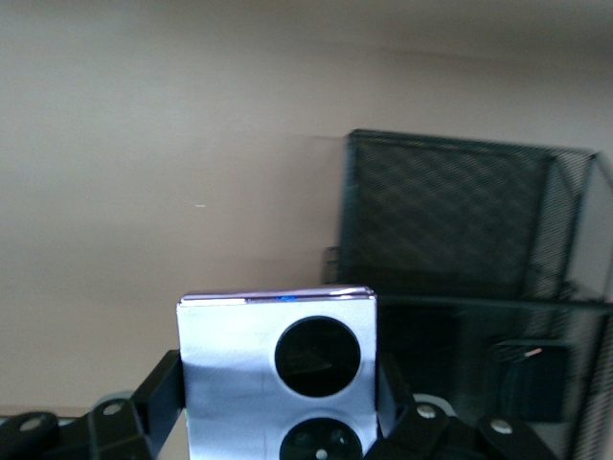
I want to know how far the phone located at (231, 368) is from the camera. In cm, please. around 13.9 cm
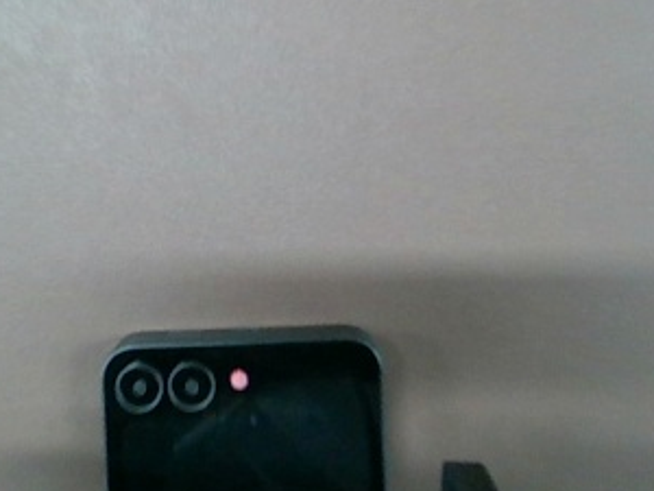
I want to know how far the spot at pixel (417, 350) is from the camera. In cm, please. around 23.0 cm
